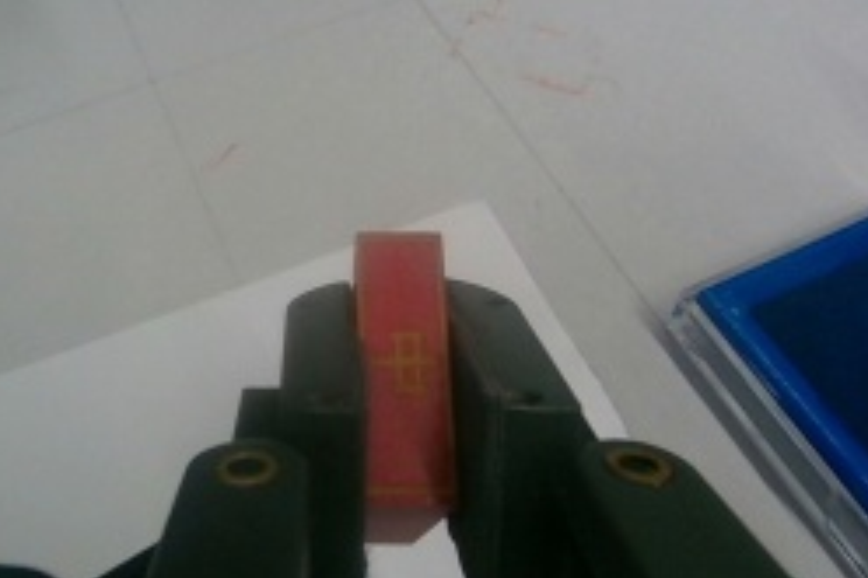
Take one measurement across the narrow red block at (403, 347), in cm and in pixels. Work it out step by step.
Real span ≈ 4.0 cm
Endpoints: (397, 231), (414, 542)
Span in the image = √((414 − 397)² + (542 − 231)²) = 311 px
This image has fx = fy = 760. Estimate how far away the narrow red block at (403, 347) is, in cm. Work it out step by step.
Depth = focal length × real span ÷ span in the image = 760 × 4.0 ÷ 311 = 9.8 cm
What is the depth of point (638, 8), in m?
0.244
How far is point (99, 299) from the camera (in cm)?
20.3
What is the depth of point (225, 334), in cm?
19.4
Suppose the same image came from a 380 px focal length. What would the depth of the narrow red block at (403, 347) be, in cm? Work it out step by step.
Depth = focal length × real span ÷ span in the image = 380 × 4.0 ÷ 311 = 4.9 cm
